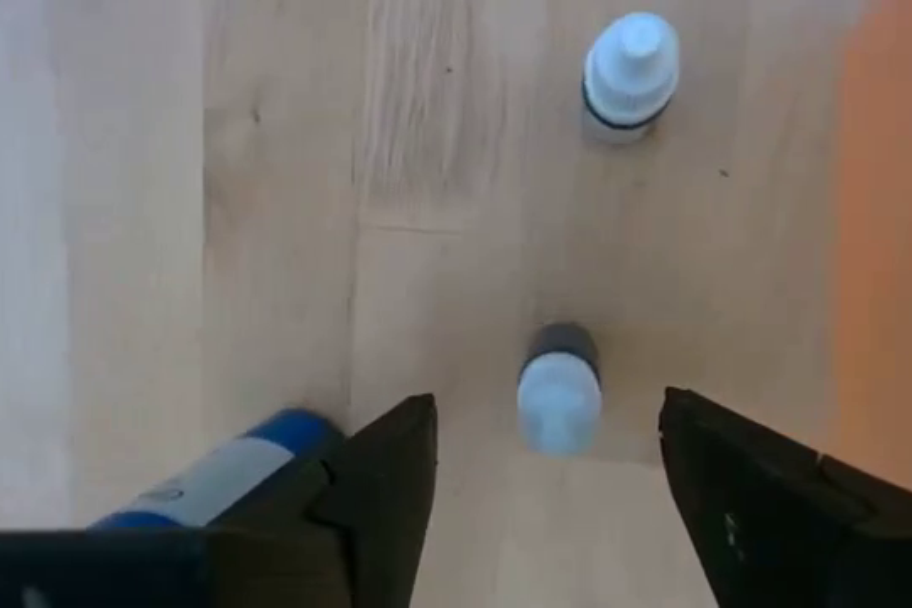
on the wrist cam picture how far up or down is the dark-capped bottle at (x=559, y=389) from where the fingers aim
I need it in centimetres.
=> 0.4cm up
Estimate how far from the lens the dark-capped bottle at (x=559, y=389) is. I need it in centimetres.
=> 10.7cm
left/right distance from the fingertips to the dark-capped bottle at (x=559, y=389)
I need it in centimetres.
=> 0.3cm right
